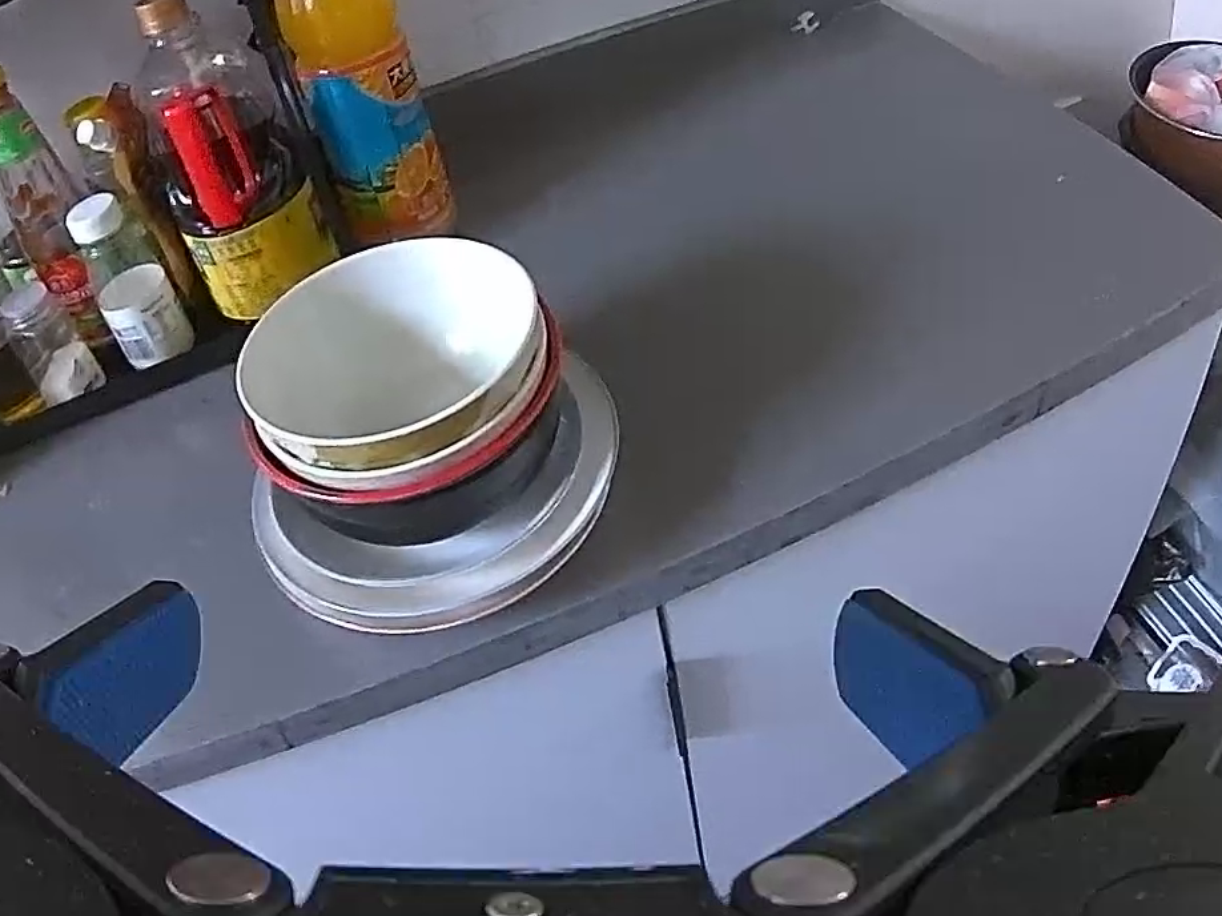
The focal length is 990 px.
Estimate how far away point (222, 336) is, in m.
0.682
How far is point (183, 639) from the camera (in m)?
0.124
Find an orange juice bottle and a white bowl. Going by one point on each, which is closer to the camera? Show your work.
Orange juice bottle: pixel (341, 31), depth ≈ 61.5 cm
White bowl: pixel (401, 344), depth ≈ 53.7 cm
Compare the depths: 53.7 < 61.5
Closer to the camera: white bowl
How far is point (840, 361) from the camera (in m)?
0.575
